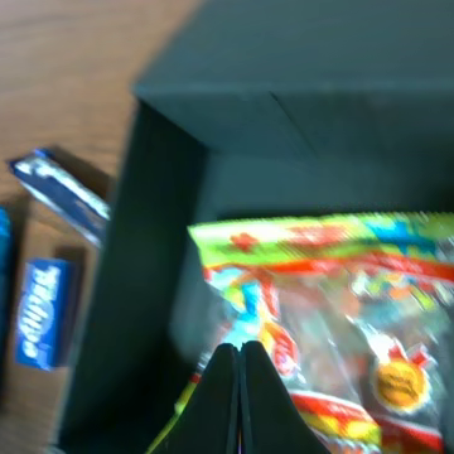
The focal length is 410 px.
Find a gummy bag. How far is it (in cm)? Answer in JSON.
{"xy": [336, 284], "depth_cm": 20.3}
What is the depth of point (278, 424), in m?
0.062
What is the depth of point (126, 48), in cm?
33.9
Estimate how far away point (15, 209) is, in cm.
36.3
